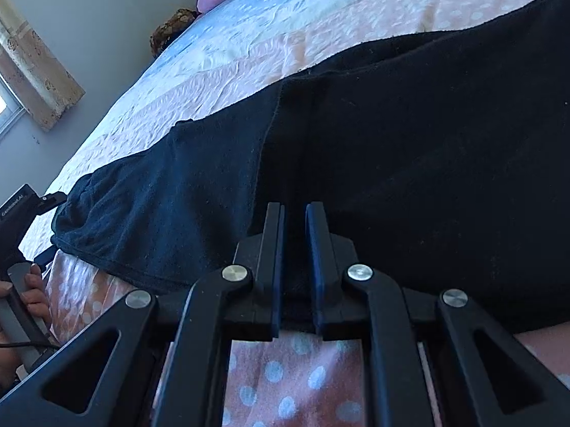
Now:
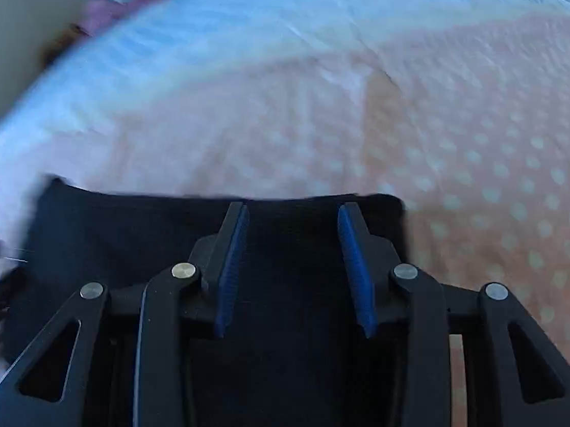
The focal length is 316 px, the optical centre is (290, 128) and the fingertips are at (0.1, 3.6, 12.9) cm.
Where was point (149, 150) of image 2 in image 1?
[335, 39]
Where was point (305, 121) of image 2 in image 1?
out of view
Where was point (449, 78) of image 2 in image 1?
out of view
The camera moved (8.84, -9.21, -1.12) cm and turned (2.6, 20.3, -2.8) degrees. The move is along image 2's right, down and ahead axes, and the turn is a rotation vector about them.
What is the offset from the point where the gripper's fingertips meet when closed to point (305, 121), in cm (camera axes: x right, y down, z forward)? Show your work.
Match in image 1: out of view, so can't triangulate
Depth ≈ 25.9 cm
Right of the camera = (x − centre x) × depth ÷ focal length = (305 − 290) × 25.9 ÷ 316 = 1.2 cm
Down from the camera = (y − centre y) × depth ÷ focal length = (121 − 128) × 25.9 ÷ 316 = -0.6 cm
From the fingertips = (right, down, depth) − fingertips = (1.2, -0.6, 25.9) − (0.1, 3.6, 12.9) = (1.1, -4.2, 13.0) cm
Between the fingers? no
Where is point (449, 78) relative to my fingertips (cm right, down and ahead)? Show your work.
Match in image 1: out of view, so can't triangulate
Depth ≈ 25.3 cm
Right of the camera ≈ 14.1 cm
Down from the camera ≈ -4.5 cm
From the fingertips = (right, down, depth) − fingertips = (14.1, -4.5, 25.3) − (0.1, 3.6, 12.9) = (14.0, -8.1, 12.4) cm
Between the fingers? no
